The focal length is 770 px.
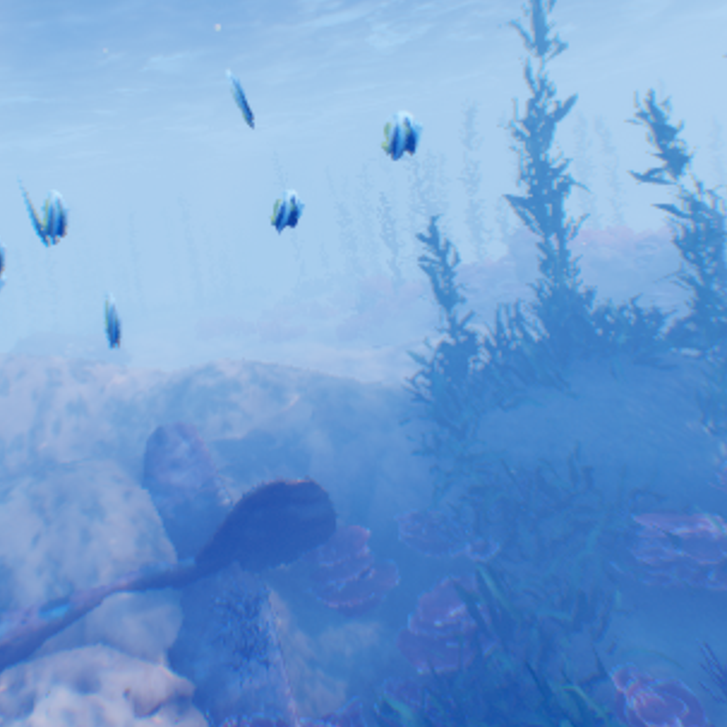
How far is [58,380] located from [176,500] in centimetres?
573

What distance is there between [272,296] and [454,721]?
40277mm

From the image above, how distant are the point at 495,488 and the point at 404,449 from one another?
2.10m

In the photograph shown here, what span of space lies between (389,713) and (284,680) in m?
1.29

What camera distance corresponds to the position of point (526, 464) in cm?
1231

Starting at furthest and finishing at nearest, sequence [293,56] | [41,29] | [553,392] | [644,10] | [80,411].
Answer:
[644,10] → [293,56] → [41,29] → [80,411] → [553,392]

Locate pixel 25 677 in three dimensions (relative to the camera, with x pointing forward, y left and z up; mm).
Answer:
(9579, 4041, -3605)

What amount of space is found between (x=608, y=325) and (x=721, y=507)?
11.5ft

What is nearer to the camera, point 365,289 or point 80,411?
point 80,411

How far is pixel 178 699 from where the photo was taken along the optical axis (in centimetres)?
975

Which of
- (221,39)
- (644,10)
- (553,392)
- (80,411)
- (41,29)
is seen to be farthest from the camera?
(644,10)

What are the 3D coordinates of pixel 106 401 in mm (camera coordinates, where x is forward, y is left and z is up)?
(15518, 5242, -711)

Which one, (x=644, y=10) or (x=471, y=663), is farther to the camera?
(x=644, y=10)

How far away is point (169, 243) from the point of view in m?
54.7

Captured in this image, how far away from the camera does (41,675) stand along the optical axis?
31.3ft

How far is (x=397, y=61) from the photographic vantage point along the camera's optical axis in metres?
42.0

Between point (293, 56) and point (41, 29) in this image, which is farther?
point (293, 56)

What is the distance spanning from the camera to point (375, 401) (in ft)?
47.7

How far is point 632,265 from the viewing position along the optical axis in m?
24.1

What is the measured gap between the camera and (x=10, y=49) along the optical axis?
80.7ft

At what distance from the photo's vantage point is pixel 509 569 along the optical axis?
467 inches

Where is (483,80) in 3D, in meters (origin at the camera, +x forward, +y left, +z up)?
(58.15, -9.31, 22.21)

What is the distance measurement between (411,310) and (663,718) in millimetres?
21061
